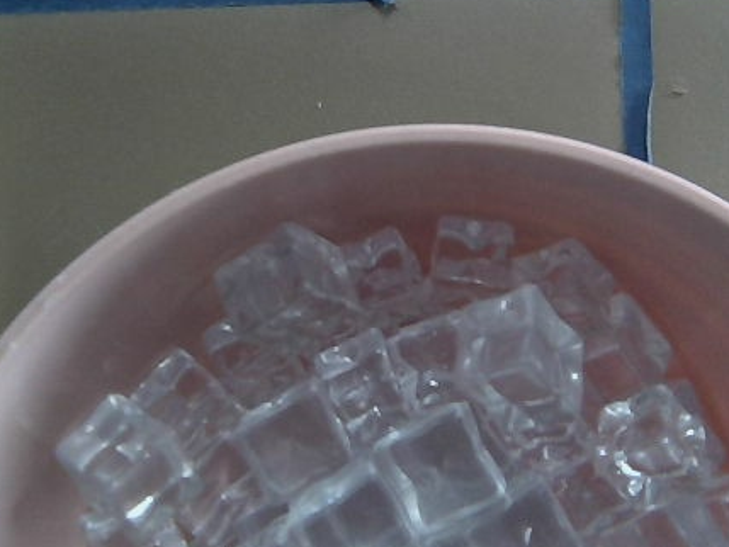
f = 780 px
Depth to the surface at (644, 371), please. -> 21.1 cm
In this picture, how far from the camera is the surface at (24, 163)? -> 25.2 cm
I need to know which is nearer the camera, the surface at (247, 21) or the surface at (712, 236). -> The surface at (712, 236)
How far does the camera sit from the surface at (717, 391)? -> 21.1 cm
